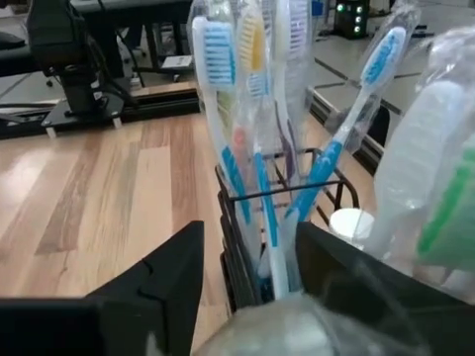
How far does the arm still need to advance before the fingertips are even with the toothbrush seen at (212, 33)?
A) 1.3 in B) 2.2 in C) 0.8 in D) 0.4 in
B
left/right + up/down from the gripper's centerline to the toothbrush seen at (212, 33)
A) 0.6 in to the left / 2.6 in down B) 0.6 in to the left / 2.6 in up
B
